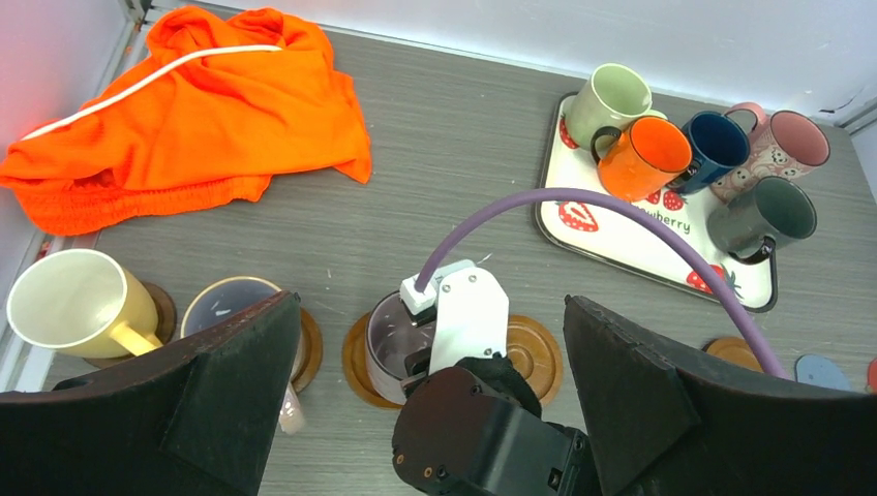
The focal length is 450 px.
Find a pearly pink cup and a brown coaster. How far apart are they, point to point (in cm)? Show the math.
Pearly pink cup: pixel (790, 147), depth ≈ 56.4 cm
Brown coaster: pixel (311, 336), depth ≈ 46.5 cm
Gap in the image plane ≈ 62.3 cm
Depth gap = 56.4 − 46.5 = 9.9 cm
Total distance = √(gap in the image plane² + depth gap²) = √(62.3² + 9.9²) = 63.1 cm
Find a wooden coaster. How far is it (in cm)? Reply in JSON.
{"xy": [729, 348], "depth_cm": 55.8}
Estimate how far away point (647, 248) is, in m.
0.602
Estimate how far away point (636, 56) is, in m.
0.686
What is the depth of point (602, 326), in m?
0.117
